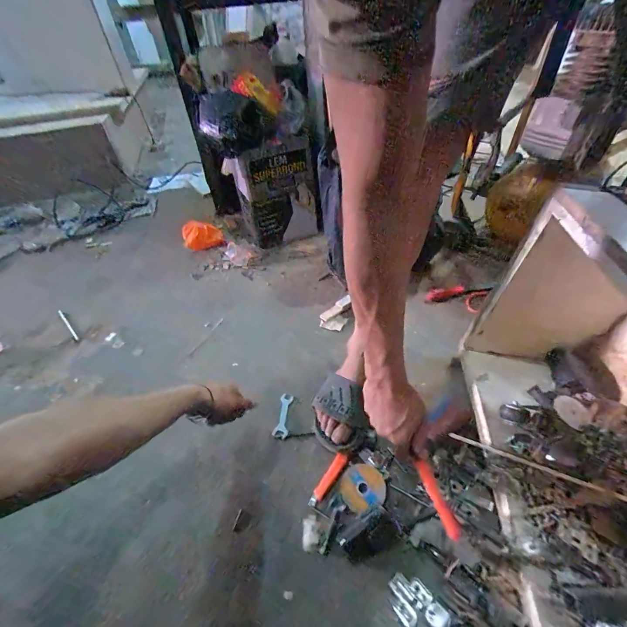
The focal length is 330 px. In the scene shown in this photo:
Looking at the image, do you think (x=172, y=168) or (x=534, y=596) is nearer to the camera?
(x=534, y=596)

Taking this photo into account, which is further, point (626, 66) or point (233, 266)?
point (233, 266)

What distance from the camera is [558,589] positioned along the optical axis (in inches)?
16.43

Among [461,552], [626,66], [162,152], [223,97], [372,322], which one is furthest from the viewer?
[162,152]

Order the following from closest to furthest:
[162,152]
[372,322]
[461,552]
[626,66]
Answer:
[372,322]
[461,552]
[626,66]
[162,152]

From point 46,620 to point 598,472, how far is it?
80.7 centimetres

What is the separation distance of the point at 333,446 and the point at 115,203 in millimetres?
1552

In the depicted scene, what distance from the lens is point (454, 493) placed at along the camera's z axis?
1.786ft

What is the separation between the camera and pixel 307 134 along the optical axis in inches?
42.10

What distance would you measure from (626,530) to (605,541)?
3.4 centimetres

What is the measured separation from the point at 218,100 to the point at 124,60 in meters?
1.675

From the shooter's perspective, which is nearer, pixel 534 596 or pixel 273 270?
pixel 534 596

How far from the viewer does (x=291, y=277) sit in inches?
42.28

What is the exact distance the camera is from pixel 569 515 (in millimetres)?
462

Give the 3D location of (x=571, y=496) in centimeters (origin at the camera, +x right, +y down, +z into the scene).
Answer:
(37.9, 26.9, 47.8)

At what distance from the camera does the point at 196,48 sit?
1.013m

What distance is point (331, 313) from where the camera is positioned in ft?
2.914

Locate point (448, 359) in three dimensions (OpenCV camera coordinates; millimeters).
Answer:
(503, 170, 1214)

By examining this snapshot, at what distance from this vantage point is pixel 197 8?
1053 mm

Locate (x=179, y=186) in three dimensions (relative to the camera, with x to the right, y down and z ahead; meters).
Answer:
(-0.679, -0.642, 1.651)

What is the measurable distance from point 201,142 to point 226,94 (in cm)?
27.6

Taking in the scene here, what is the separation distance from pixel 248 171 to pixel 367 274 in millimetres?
769

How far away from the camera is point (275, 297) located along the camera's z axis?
1006 millimetres
